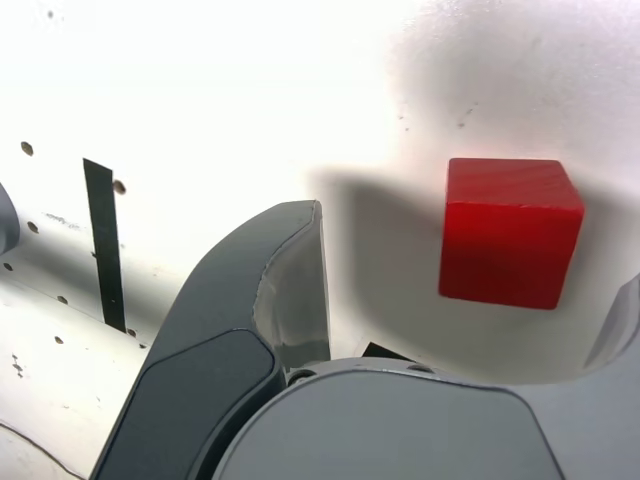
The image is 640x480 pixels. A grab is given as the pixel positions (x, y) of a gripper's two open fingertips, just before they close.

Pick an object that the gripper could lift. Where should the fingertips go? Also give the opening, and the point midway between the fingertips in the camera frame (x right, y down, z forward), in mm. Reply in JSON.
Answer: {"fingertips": [[414, 207], [591, 222]], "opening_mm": 59, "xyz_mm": [66, -9, 141]}

